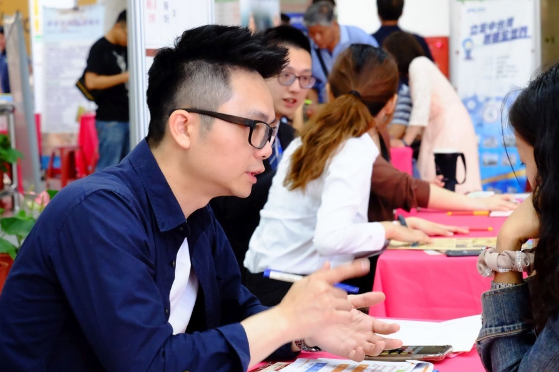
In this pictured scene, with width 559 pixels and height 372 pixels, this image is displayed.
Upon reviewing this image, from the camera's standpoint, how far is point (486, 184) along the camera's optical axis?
6615 mm

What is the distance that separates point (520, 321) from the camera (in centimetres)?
131

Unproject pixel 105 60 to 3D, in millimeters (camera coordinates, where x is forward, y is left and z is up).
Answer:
(6166, 1302, 945)

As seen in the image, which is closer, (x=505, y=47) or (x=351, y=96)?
(x=351, y=96)

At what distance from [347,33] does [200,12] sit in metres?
3.32

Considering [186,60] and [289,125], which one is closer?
[186,60]

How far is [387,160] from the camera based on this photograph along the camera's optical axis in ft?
10.9

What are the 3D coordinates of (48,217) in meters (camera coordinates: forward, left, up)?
(1.30, 0.36, -0.05)

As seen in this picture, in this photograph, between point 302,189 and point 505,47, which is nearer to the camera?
point 302,189

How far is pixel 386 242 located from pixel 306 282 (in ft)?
4.53

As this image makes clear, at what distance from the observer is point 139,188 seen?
1406mm

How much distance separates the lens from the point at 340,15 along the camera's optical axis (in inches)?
444

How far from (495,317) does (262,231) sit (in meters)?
1.48

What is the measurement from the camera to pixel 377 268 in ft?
8.19

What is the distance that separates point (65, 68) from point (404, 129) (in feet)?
13.3

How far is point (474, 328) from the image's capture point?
5.63 ft

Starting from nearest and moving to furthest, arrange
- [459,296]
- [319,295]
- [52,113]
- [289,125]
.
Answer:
[319,295]
[459,296]
[289,125]
[52,113]

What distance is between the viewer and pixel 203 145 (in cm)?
143

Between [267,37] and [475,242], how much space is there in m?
1.31

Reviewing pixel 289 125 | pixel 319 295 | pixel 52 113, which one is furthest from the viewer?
pixel 52 113

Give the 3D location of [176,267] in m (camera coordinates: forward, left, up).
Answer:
(1.46, 0.18, -0.14)

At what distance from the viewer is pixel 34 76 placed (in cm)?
949

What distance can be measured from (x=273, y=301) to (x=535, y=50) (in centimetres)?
468
